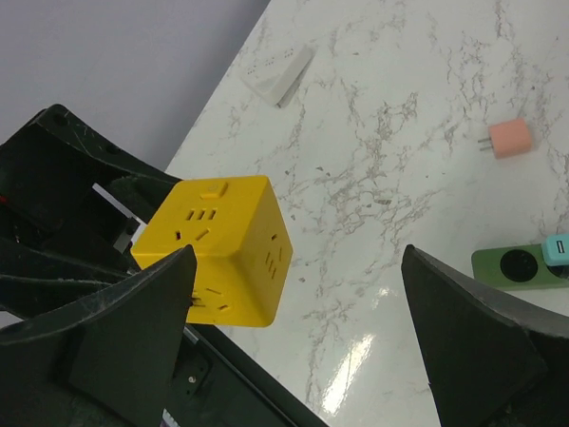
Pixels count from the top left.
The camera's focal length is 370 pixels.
The scene depth at the pink plug located at (508, 137) is 469 mm.
Relative to my fingers, the pink plug located at (508, 137) is on my right.
